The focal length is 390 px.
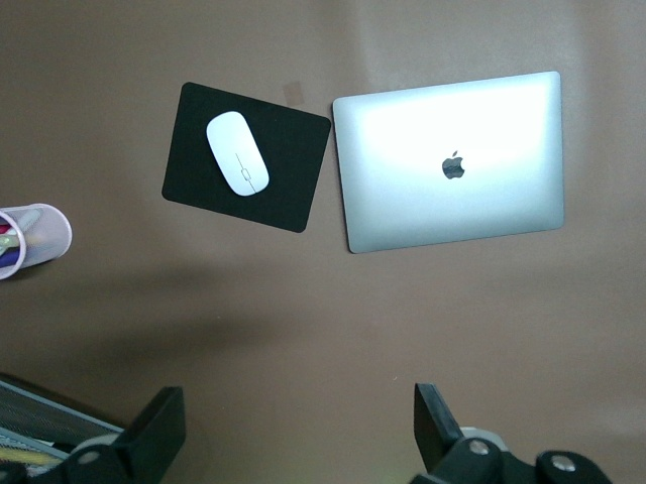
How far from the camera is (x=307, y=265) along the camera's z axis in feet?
1.838

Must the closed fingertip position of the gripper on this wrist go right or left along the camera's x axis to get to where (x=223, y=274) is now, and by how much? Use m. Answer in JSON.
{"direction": "left", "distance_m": 0.137}

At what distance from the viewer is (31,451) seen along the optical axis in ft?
1.763

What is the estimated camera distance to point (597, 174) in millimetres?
537

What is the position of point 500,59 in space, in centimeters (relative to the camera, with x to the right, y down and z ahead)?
(23.0, -24.7, 51.3)

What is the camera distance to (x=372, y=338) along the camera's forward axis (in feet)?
1.898

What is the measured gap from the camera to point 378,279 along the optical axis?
0.563 metres

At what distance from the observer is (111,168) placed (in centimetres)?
53.8

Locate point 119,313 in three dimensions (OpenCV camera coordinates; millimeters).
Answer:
(-304, 98, 573)

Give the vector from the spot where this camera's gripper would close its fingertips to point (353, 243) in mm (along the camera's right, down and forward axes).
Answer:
(49, -66, 386)

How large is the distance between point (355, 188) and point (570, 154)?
0.299 metres

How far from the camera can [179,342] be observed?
1.904 ft

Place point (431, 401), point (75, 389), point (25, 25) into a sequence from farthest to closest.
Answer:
point (75, 389) > point (25, 25) > point (431, 401)

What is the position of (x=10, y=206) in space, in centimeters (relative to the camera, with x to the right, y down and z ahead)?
(-44.5, -5.7, 54.7)

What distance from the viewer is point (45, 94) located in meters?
0.521

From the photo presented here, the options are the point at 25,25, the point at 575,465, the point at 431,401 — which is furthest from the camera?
the point at 25,25

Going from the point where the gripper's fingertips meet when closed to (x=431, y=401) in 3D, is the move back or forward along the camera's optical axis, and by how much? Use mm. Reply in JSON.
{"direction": "back", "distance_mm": 33}

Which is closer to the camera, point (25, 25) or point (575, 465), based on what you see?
point (575, 465)

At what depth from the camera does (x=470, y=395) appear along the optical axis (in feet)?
1.947

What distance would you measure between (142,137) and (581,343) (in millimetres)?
698

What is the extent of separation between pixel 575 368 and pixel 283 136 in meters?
0.551

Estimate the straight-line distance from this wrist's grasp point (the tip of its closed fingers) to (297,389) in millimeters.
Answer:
457

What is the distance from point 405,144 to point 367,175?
0.213 feet

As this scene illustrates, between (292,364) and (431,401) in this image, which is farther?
(292,364)

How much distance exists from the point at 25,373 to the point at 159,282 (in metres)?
0.258

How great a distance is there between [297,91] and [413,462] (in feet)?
1.914
